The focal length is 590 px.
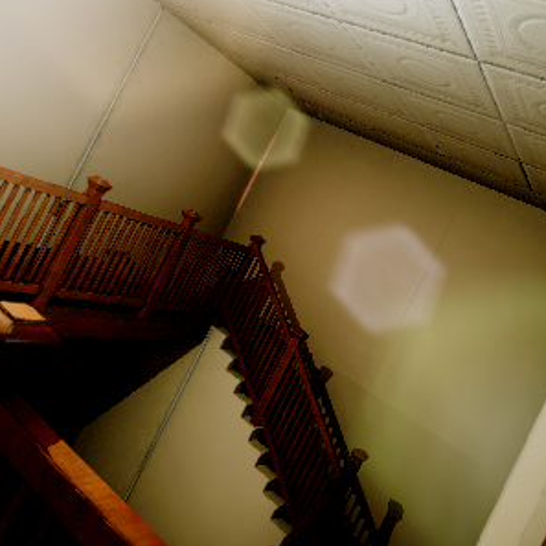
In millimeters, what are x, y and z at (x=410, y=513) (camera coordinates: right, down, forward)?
(1552, 2595, 6811)

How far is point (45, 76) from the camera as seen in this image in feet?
17.6

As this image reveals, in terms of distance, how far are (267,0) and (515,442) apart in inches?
201

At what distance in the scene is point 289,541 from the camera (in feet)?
16.8

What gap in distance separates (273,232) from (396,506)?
366cm

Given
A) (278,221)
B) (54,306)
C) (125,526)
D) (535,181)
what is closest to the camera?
(125,526)

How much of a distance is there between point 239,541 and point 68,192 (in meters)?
3.79

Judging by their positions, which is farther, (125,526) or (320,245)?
(320,245)

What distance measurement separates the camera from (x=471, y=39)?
2942 mm

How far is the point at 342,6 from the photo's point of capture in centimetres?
340

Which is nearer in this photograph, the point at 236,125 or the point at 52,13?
the point at 52,13

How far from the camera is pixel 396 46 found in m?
3.62

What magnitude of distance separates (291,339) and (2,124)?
3.39 metres

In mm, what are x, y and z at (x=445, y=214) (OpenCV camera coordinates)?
(2117, -741, 6976)

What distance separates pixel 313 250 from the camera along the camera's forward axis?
7.81m

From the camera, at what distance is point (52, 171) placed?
19.5 feet

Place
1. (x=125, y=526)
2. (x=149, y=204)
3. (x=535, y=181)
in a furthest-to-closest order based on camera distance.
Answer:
1. (x=149, y=204)
2. (x=535, y=181)
3. (x=125, y=526)

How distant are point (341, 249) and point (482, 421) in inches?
103

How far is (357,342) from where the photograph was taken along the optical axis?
7.35 meters

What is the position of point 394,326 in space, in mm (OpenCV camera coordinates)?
(1484, 600, 7142)

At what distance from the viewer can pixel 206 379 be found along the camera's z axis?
6.56 metres

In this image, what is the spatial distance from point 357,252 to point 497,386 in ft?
7.44

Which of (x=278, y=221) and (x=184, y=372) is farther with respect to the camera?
(x=278, y=221)
